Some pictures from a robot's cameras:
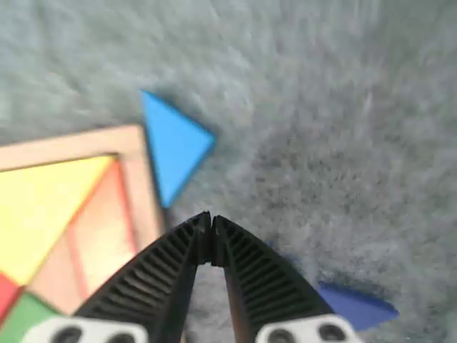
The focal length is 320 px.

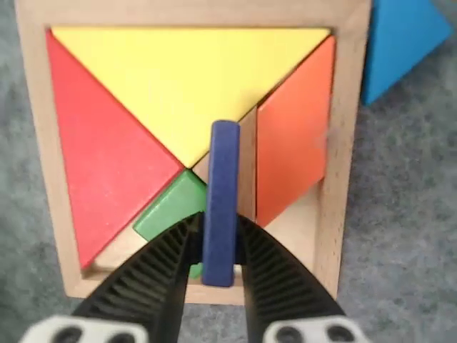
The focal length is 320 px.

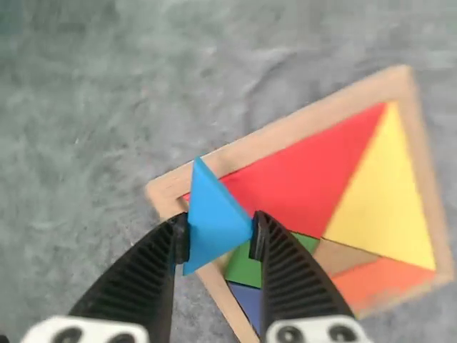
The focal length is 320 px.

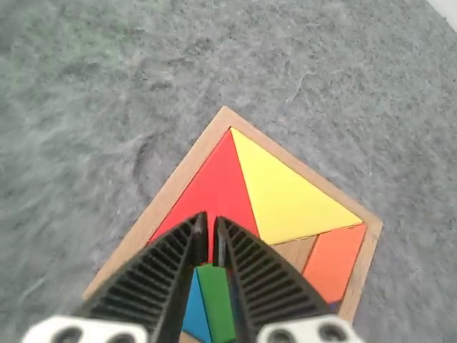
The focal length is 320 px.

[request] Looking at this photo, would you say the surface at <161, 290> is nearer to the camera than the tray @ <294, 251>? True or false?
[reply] true
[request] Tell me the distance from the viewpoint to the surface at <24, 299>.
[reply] 13.7 centimetres
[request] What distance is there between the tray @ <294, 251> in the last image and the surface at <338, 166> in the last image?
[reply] 7.0 centimetres
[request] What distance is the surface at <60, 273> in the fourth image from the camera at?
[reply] 14.6 centimetres
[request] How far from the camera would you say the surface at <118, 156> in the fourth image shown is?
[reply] 17.4 centimetres
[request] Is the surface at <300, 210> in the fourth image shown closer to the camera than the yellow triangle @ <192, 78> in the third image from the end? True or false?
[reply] false
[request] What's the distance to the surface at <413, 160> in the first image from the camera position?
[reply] 13.2 centimetres
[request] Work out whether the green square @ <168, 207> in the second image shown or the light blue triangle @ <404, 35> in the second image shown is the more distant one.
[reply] the green square
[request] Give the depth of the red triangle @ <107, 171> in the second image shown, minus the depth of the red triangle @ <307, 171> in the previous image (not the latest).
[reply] -2.1 centimetres
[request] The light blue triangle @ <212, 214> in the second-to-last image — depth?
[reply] 12.1 centimetres
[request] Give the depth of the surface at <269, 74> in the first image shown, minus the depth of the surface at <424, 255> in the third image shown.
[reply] -6.0 centimetres
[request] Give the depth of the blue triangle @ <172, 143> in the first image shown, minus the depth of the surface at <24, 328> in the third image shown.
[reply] -4.3 centimetres
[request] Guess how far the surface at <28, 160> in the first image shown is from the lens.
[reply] 13.6 centimetres
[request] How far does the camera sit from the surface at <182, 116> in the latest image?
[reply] 19.3 centimetres
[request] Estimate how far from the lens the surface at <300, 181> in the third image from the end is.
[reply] 12.7 centimetres
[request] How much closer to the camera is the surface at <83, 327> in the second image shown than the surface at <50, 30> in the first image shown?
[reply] 6.5 centimetres
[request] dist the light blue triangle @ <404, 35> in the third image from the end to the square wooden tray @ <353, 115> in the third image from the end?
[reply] 3.1 centimetres
